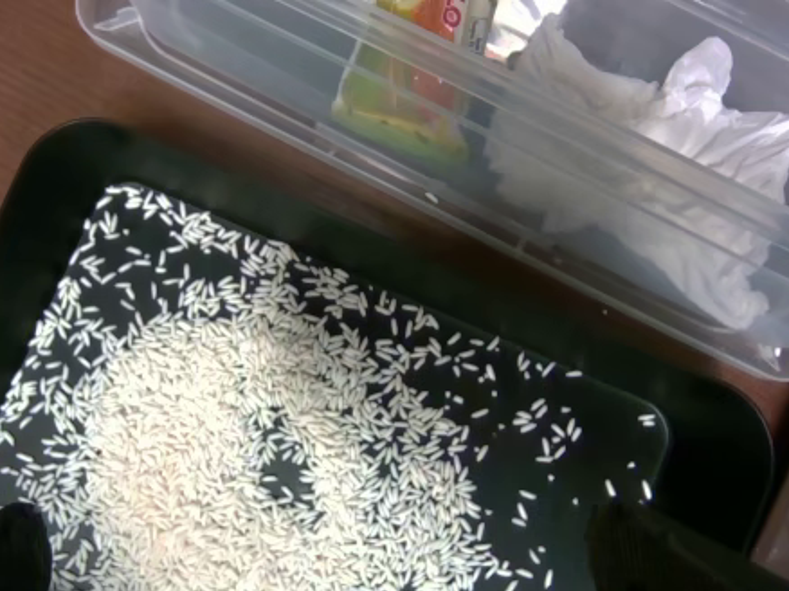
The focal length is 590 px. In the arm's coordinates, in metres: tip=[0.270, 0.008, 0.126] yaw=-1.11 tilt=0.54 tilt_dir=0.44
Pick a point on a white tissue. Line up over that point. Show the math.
White tissue: pixel (739, 143)
Going straight down, the gripper lands at: (305, 442)
Error right in the picture ≈ 0.149 m
Error up in the picture ≈ 0.107 m
Picture right, in the arm's axes = (cos(yaw), sin(yaw)) = (cos(-1.11), sin(-1.11)) = (0.445, -0.896)
Picture up, in the arm's axes = (-sin(yaw), cos(yaw)) = (0.896, 0.445)
Move = error right × picture right + error up × picture up = 0.149 × (0.445, -0.896) + 0.107 × (0.896, 0.445) = (0.162, -0.086) m
Goal = tip + move = (0.270, 0.008) + (0.162, -0.086) = (0.432, -0.078) m
Distance to move = √(0.162² + (-0.086)²) = 0.183 m
Lined up before the move (within 0.02 m)? 0.183 ≥ 0.02, so no
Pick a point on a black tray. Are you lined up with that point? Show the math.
Black tray: pixel (90, 155)
Going straight down, the gripper lands at: (305, 442)
Error right in the picture ≈ -0.080 m
Error up in the picture ≈ 0.106 m
Picture right, in the arm's axes = (cos(yaw), sin(yaw)) = (cos(-1.11), sin(-1.11)) = (0.445, -0.896)
Picture up, in the arm's axes = (-sin(yaw), cos(yaw)) = (0.896, 0.445)
Move = error right × picture right + error up × picture up = -0.080 × (0.445, -0.896) + 0.106 × (0.896, 0.445) = (0.059, 0.119) m
Goal = tip + move = (0.270, 0.008) + (0.059, 0.119) = (0.329, 0.127) m
Distance to move = √(0.059² + 0.119²) = 0.133 m
Lined up (within 0.02 m)? 0.133 ≥ 0.02, so no
